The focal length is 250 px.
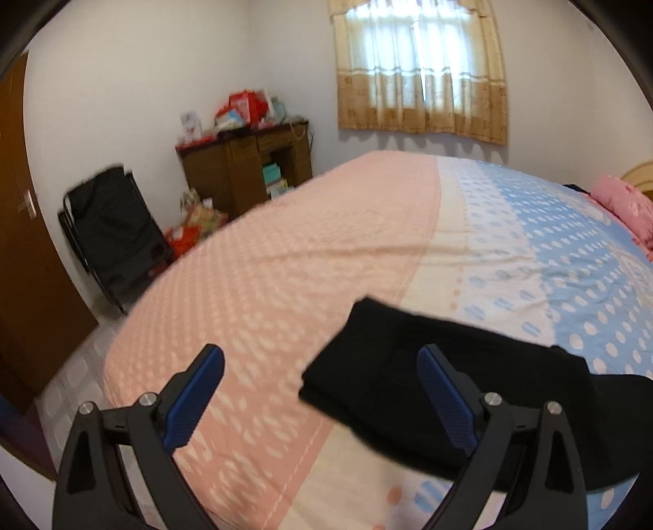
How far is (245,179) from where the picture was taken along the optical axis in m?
1.654

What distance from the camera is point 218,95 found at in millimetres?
1689

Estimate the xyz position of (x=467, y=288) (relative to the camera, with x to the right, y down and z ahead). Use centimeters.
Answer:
(21.1, 1.3, 31.1)

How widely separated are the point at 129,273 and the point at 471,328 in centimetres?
162.4

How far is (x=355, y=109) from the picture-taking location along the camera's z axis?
1.880 meters

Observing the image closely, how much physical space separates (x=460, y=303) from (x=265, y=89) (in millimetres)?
2822

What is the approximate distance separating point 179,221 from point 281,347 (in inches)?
76.68

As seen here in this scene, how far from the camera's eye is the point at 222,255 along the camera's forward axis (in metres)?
0.415

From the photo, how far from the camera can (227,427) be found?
174mm

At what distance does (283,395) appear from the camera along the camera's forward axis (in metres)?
0.199

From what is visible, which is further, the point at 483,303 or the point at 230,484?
the point at 483,303

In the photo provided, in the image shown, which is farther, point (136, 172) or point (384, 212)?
point (136, 172)

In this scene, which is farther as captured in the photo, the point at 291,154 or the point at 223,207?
the point at 291,154

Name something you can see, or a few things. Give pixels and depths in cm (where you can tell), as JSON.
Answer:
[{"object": "bed", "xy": [285, 265], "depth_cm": 36.5}, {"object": "pink pillow", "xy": [624, 207]}, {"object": "black folded chair", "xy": [109, 228], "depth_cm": 110.3}, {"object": "curtained window", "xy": [420, 69]}, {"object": "black pants", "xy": [392, 367], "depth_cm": 20.0}, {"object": "wooden cabinet", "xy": [249, 171], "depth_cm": 166.4}]

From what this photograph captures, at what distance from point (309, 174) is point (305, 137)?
0.388 metres

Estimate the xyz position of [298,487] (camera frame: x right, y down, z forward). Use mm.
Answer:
(-15, 150, 133)

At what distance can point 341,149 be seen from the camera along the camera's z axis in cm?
223.3

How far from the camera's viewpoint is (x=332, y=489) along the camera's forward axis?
0.132 metres
